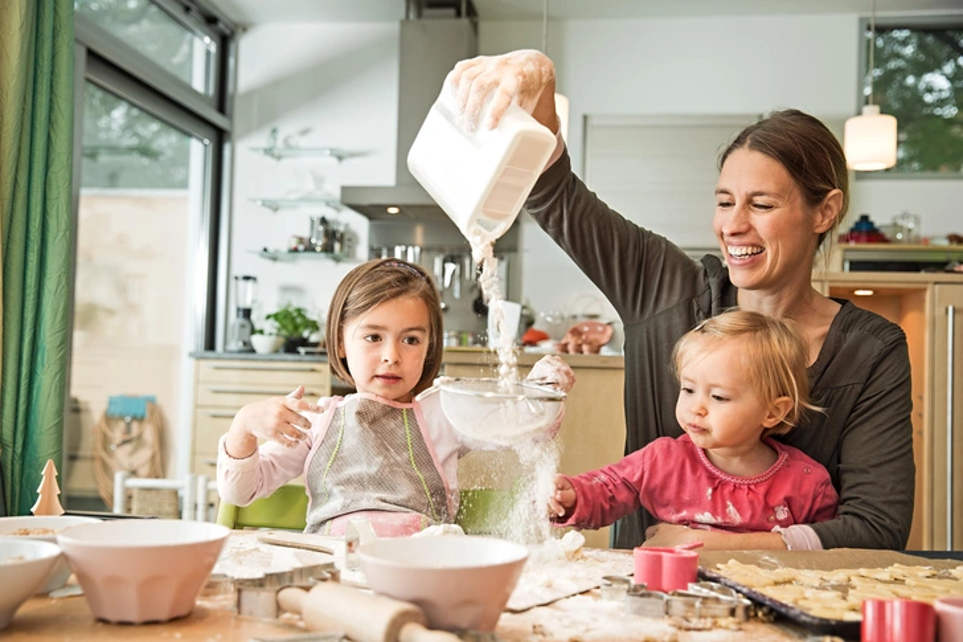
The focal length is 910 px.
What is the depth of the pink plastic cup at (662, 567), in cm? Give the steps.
Edges: (634, 568), (697, 568)
True span across the line of sight ≈ 6.5 cm
Span in pixels = 697 - 634 = 63 px
Depth = focal length · true span / span in pixels = 910 · 6.5 / 63 = 93.9 cm
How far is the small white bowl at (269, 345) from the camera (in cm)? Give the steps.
Edges: (250, 340), (284, 343)
True span across the line of sight ≈ 17.0 cm
Span in pixels = √((284 - 250)² + (343 - 340)²) = 34 px
Depth = focal length · true span / span in pixels = 910 · 17.0 / 34 = 455.0 cm
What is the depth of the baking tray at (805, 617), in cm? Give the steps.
Edges: (699, 564), (962, 564)
True span across the line of sight ≈ 30.8 cm
Span in pixels = 962 - 699 = 263 px
Depth = focal length · true span / span in pixels = 910 · 30.8 / 263 = 106.6 cm
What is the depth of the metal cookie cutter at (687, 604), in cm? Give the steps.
Edges: (624, 599), (749, 603)
True span across the line of sight ≈ 11.4 cm
Span in pixels = √((749 - 624)² + (603 - 599)²) = 125 px
Depth = focal length · true span / span in pixels = 910 · 11.4 / 125 = 83.0 cm
